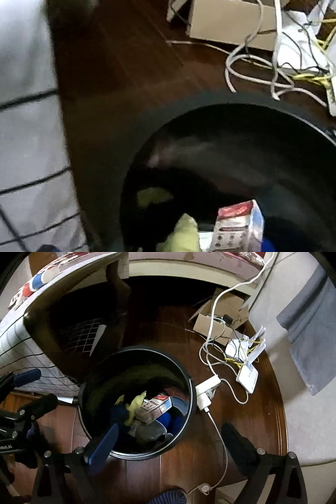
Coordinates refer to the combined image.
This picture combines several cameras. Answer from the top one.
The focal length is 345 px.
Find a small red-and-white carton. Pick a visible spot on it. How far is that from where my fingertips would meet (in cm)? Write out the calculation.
Where the fingertips would meet: at (184, 244), depth ≈ 13.1 cm
Small red-and-white carton: at (235, 238), depth ≈ 39.7 cm
Forward = object depth - fingertip depth = 39.7 - 13.1 = 26.6 cm
Right of the fingertips ≈ 6.1 cm
Down from the fingertips ≈ 6.4 cm
Straight-line distance = √(forward² + right² + down²) = √(26.6² + 6.1² + 6.4²) = 28.0 cm
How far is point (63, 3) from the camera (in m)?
0.07
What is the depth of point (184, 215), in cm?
44.4
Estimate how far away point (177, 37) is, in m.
0.75
